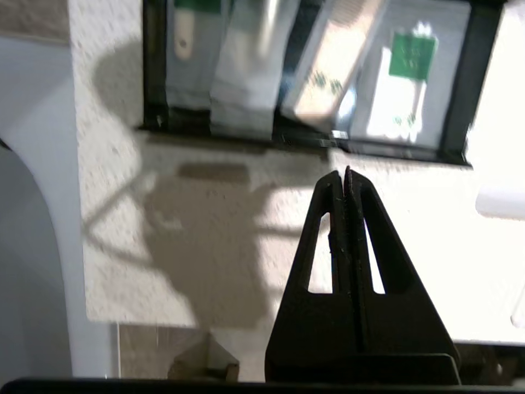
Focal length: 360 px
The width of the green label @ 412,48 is 28 mm.
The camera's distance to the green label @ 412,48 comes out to 235 mm.
